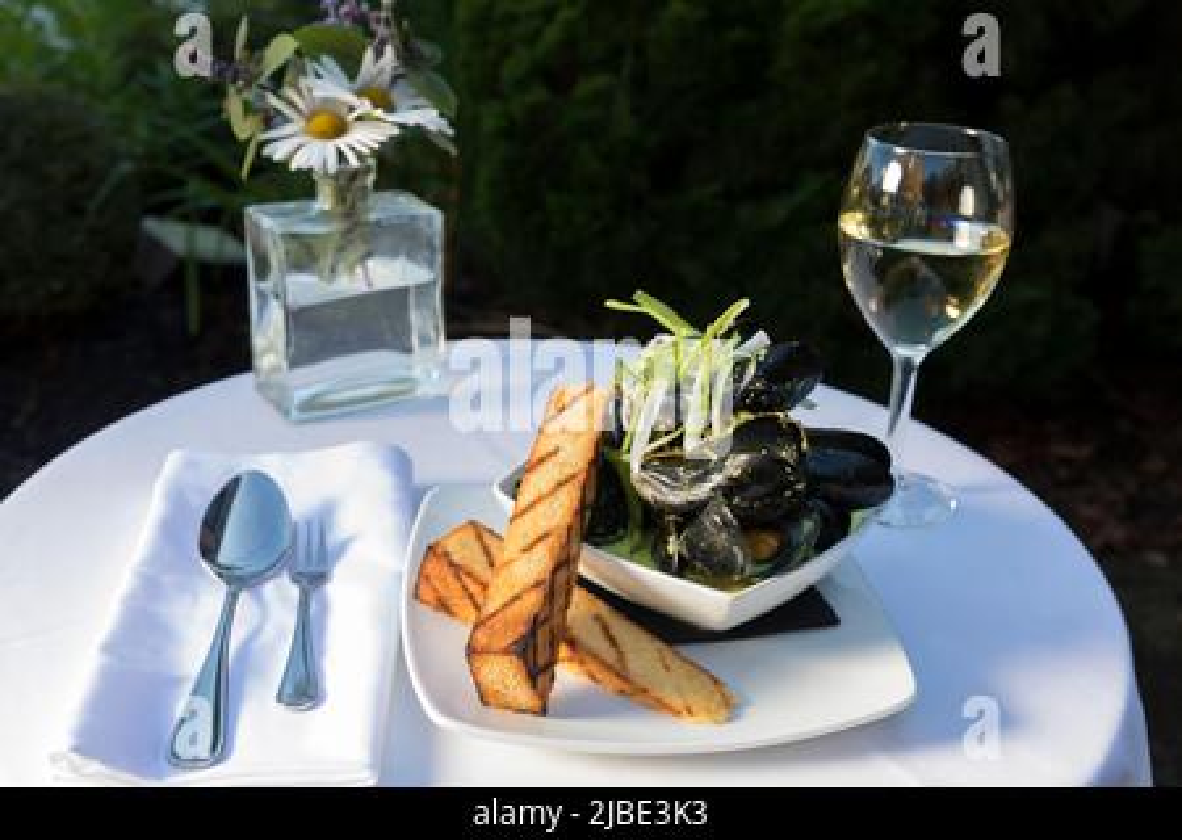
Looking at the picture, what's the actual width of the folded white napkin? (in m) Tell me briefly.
Probably around 0.155 m.
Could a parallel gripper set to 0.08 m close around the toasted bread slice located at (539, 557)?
yep
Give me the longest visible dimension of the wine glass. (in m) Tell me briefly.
Around 0.218 m long.
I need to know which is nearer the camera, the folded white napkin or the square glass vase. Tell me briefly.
The folded white napkin, it seems.
